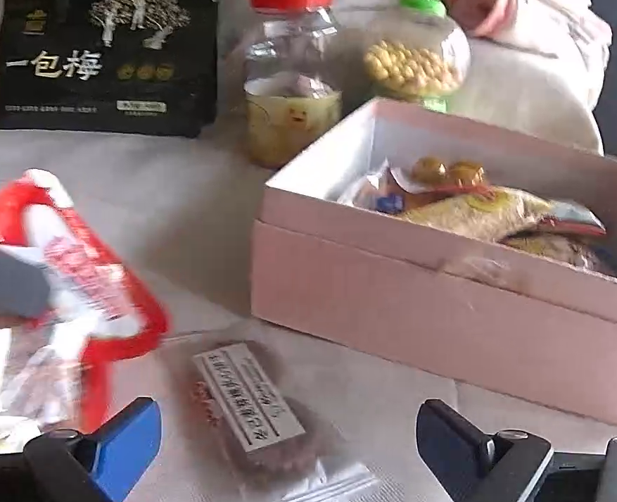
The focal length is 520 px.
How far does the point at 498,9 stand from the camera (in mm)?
406

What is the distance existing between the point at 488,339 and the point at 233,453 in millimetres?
113

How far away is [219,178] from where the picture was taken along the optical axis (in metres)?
0.39

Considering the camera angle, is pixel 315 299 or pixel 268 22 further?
pixel 268 22

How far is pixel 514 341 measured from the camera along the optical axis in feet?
0.67

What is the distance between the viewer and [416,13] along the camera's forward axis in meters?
0.37

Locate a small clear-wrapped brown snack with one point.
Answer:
(253, 406)

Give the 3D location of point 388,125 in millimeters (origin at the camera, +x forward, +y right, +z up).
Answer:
(376, 59, 92)

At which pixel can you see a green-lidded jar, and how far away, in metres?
(415, 54), 0.383 metres

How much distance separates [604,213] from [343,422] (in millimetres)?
254

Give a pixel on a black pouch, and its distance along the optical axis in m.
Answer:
(105, 47), 0.447 m

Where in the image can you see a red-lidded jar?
[292,82]

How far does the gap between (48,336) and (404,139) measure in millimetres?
289

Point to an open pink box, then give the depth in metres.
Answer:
(457, 315), 0.209 metres

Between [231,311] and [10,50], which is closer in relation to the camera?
[231,311]

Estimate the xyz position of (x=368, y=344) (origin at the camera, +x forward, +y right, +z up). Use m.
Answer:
(0.234, 0.027, -0.042)

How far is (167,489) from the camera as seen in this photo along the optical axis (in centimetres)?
16.6

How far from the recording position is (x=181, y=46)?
0.45 m

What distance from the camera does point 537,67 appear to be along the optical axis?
427mm

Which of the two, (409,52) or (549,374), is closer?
(549,374)

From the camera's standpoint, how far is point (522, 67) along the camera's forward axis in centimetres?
42.6

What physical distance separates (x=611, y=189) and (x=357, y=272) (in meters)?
0.23
